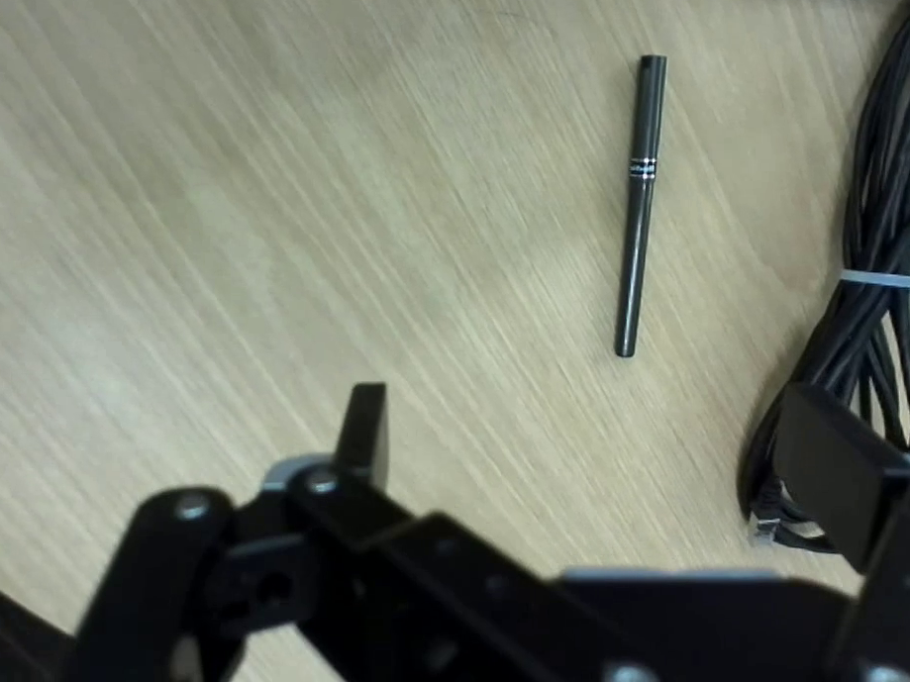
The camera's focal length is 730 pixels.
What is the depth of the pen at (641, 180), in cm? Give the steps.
Real size ≈ 13.3 cm
Edges: (625, 357), (653, 55)
Size in pixels = √((653 − 625)² + (357 − 55)²) = 303 px
Depth = focal length × real size ÷ size in pixels = 730 × 13.3 ÷ 303 = 32.0 cm
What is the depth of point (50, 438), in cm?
30.0
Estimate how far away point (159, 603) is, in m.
0.088
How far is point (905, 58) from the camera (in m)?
0.309
